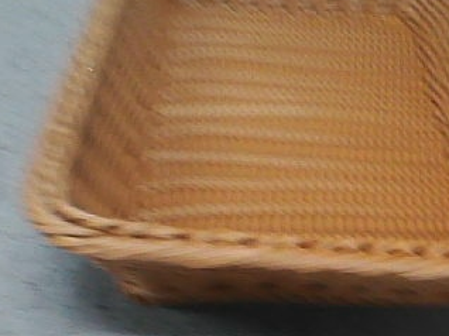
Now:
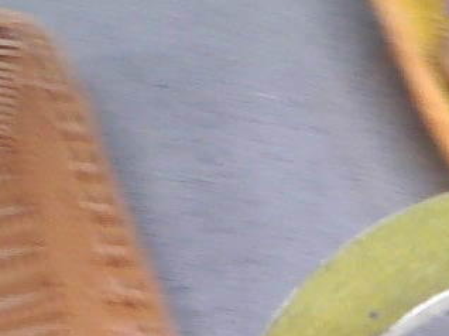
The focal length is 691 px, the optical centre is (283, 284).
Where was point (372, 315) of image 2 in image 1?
out of view
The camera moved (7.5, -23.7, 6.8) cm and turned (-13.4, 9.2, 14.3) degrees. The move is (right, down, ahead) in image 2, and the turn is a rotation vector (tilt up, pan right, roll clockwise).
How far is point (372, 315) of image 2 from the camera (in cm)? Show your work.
Match in image 1: out of view, so can't triangulate
Depth ~ 10.8 cm
